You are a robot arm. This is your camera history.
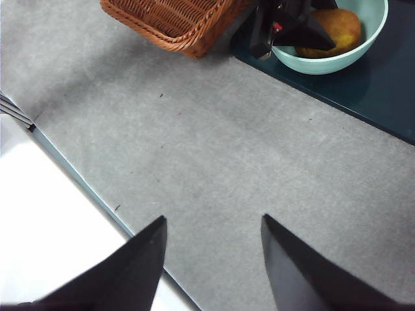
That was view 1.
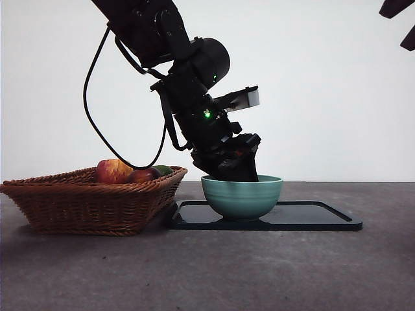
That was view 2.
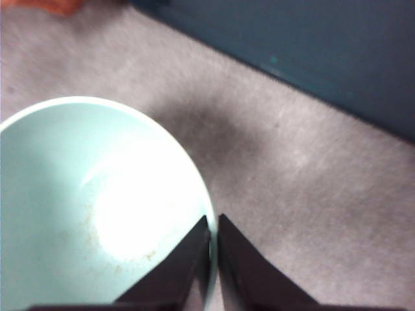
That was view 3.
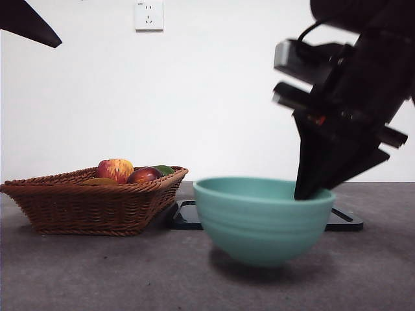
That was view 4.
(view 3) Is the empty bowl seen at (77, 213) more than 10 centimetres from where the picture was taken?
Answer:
yes
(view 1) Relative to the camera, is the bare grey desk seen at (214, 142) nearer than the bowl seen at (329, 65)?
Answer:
no
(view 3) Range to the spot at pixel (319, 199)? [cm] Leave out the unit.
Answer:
16.8
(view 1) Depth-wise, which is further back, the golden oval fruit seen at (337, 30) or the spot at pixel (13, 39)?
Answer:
spot at pixel (13, 39)
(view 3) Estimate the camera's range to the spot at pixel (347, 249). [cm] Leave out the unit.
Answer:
16.1
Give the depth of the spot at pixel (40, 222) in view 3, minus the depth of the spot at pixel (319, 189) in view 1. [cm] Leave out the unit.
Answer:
-13.9
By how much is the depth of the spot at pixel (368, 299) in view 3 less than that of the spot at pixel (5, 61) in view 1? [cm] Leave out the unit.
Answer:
38.2
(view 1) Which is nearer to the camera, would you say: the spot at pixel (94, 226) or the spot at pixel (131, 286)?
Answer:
spot at pixel (131, 286)
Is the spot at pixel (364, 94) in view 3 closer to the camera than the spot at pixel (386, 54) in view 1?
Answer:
yes
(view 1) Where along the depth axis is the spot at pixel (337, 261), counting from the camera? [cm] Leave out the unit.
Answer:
26.9
